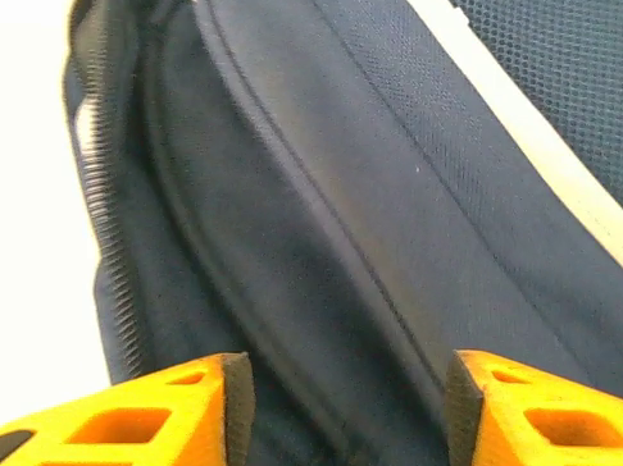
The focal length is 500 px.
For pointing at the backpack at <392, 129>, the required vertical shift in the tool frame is up.
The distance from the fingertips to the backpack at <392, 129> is 5.9 centimetres.
